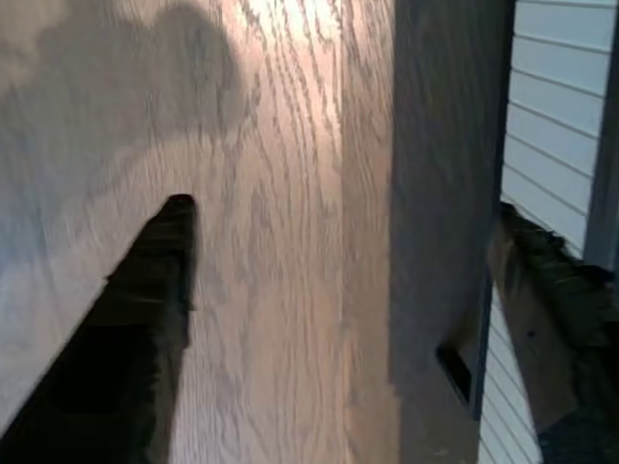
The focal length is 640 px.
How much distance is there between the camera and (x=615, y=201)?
0.295 meters

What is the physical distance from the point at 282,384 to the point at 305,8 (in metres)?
0.346

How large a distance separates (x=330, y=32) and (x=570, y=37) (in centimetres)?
21.5

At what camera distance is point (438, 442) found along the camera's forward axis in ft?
2.219

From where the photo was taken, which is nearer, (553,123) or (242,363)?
(553,123)

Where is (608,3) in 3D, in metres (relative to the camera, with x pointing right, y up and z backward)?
(0.139, 0.107, -0.304)

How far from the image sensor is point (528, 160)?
0.401 m

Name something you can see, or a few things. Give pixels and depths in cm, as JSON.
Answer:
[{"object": "wooden floor", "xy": [267, 148], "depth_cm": 53.5}]

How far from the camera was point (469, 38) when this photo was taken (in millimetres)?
527

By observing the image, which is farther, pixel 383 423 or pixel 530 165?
pixel 383 423

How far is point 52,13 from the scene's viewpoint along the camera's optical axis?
0.475m

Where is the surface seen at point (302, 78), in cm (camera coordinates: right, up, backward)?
(-0.6, 12.3, -51.9)

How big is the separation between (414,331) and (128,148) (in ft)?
1.039

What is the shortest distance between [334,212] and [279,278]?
0.258ft

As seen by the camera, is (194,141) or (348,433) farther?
(348,433)

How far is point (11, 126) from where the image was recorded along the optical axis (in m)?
0.496

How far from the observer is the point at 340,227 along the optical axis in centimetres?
57.0

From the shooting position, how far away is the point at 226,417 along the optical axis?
0.623 meters
